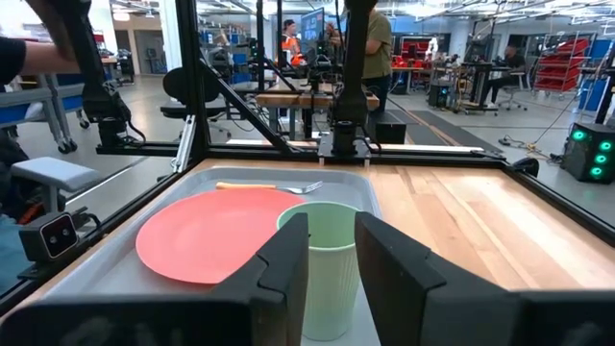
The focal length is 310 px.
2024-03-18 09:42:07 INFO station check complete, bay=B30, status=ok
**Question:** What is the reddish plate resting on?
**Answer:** A grey tray

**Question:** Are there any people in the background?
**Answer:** Yes, a few people can be seen in the background.

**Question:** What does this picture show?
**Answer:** A gripper's dark fingers are around a pale green cup by a tray with a reddish plate on a wooden table, with a busy workshop behind.

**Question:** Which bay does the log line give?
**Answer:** B30

**Question:** I'm the arm. In my wrist camera, how far is the cup near (326, 274) above or below where I'm pointing in millimeters? Format: JSON Use signs: + is down.
**Answer:** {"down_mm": 110}

**Question:** If the gripper moves 72 mm in the direction it points, is it still short of the cup near (326, 274), or not? Format: JSON
**Answer:** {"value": true}

